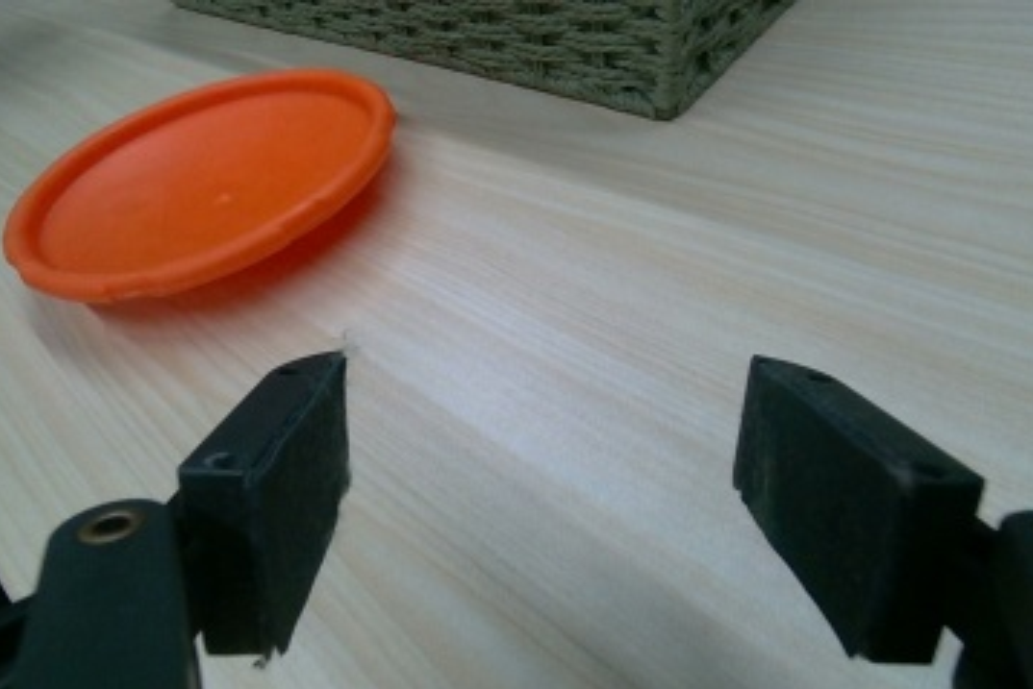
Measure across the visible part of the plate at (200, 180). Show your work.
Actual size ≈ 14.6 cm
Opposite edges: (13, 266), (390, 105)
Apparent size = √((390 − 13)² + (266 − 105)²) = 410 px
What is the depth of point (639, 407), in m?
0.16
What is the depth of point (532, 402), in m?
0.17
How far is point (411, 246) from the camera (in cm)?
21.9
